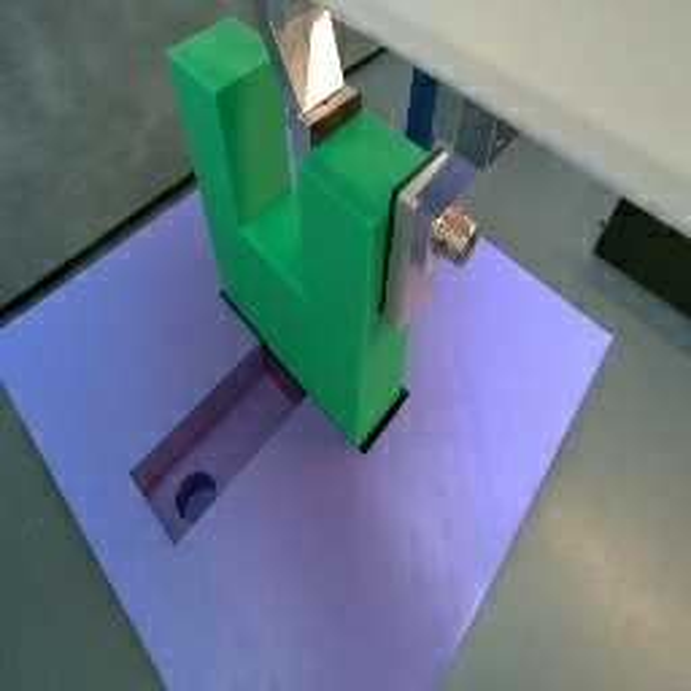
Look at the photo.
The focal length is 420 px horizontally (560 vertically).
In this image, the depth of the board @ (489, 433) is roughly 19.4 centimetres.
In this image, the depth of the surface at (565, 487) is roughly 24.1 centimetres.
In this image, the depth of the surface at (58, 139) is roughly 29.4 centimetres.
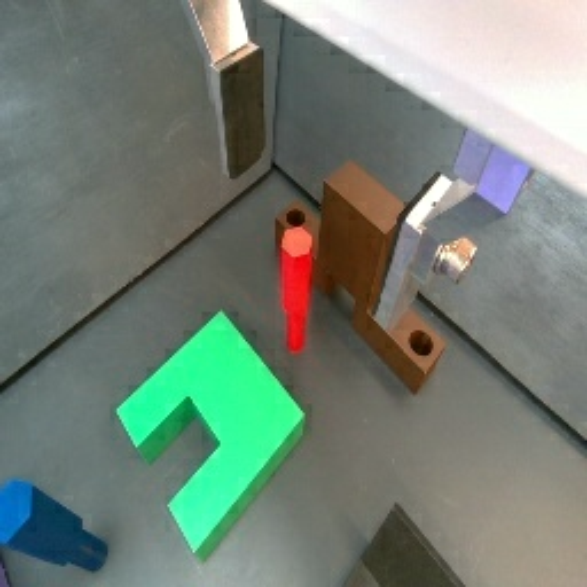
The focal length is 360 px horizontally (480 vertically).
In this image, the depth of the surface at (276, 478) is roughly 27.3 centimetres.
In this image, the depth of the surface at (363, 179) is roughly 27.7 centimetres.
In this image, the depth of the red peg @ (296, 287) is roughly 26.3 centimetres.
